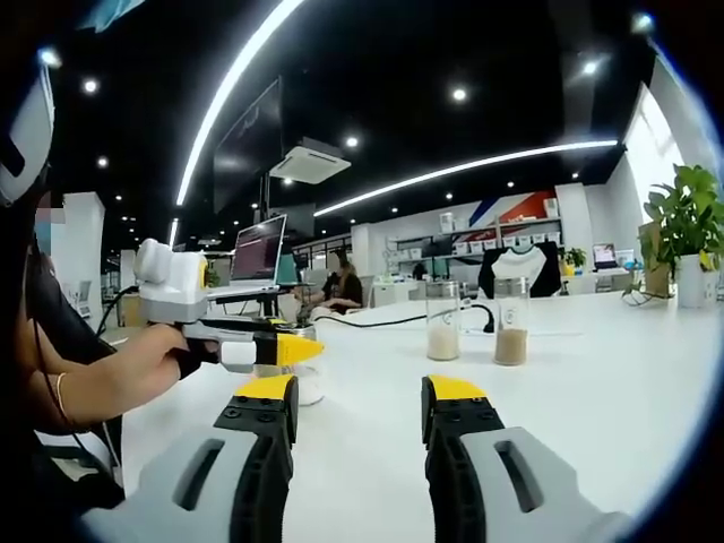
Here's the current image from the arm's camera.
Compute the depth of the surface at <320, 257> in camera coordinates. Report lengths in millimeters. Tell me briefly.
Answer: The surface at <320, 257> has a depth from the camera of 6047 mm.
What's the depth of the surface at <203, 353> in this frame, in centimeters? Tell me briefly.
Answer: The surface at <203, 353> lies at roughly 17.1 cm from the camera.
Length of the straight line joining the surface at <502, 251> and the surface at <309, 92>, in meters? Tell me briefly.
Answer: As the crow flies, the surface at <502, 251> to the surface at <309, 92> is 2.549 m.
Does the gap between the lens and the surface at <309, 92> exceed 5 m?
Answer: No
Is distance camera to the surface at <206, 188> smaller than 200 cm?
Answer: No
